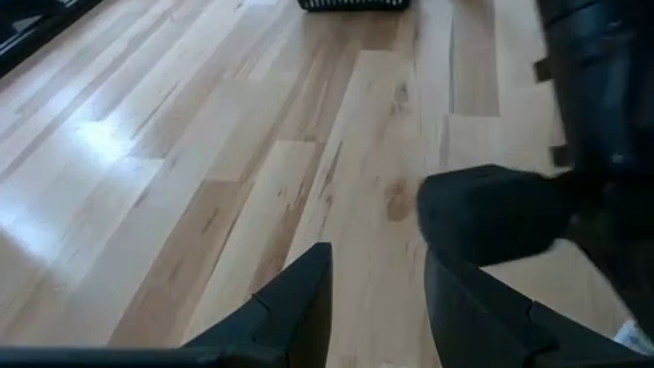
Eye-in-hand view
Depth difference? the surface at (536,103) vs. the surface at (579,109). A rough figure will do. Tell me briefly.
The surface at (536,103) is 18 cm farther back.
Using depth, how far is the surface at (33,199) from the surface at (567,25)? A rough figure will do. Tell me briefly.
My estimate is 38 cm.
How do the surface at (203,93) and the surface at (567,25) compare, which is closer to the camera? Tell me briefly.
The surface at (567,25) is nearer the lens.
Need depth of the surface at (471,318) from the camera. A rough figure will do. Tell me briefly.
It's roughly 8 cm from the lens.
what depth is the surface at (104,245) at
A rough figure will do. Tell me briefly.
Its depth is about 30 cm.
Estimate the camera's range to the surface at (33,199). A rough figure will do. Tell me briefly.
The camera is 35 cm from the surface at (33,199).
